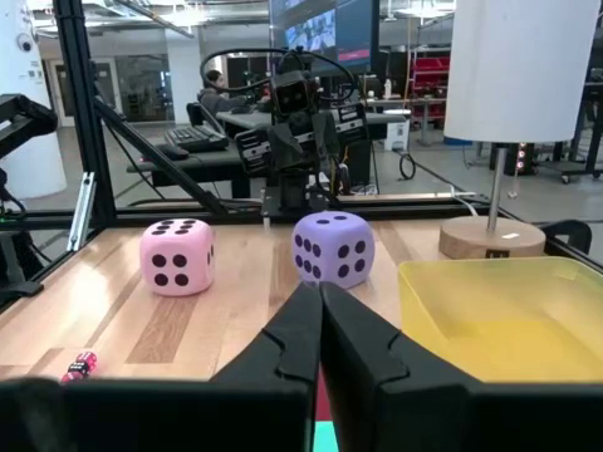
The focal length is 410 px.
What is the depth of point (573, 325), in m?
0.421
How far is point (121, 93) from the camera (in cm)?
455.3
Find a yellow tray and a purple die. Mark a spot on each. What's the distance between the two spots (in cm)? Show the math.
Yellow tray: pixel (528, 320), depth ~ 43.2 cm
Purple die: pixel (333, 239), depth ~ 48.8 cm
Difference in the image plane ~ 21.7 cm
Depth difference = 48.8 - 43.2 = 5.6 cm
Straight-line distance = sqrt(difference in the image plane**2 + depth difference**2) = sqrt(21.7**2 + 5.6**2) = 22.4 cm
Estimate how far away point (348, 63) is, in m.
1.056
